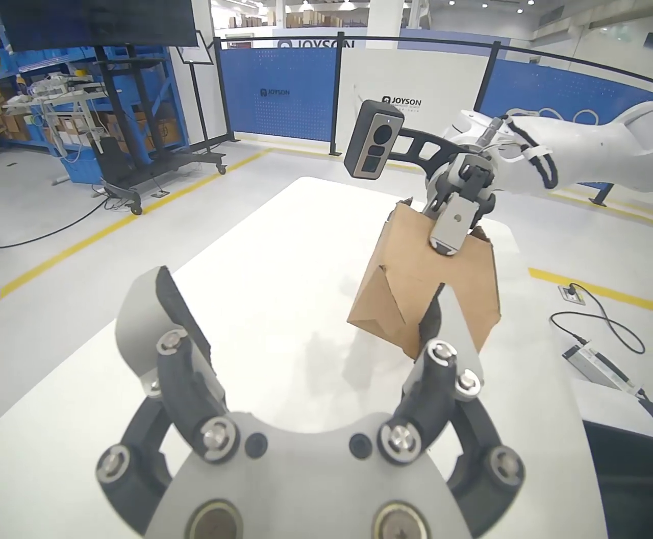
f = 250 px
<question>Pixel (x=553, y=460) — depth? Answer in m. Reply in plain English.</question>
<answer>Somewhere near 0.23 meters.</answer>
<question>Along the viewing direction, how far away is pixel (x=204, y=383)? Answer in m. Reply in plain English.</question>
<answer>About 0.07 meters from the camera.</answer>
<question>What distance is pixel (x=223, y=146) from the camera at? Answer in m. Reply in plain English.</question>
<answer>It's about 3.20 meters away.</answer>
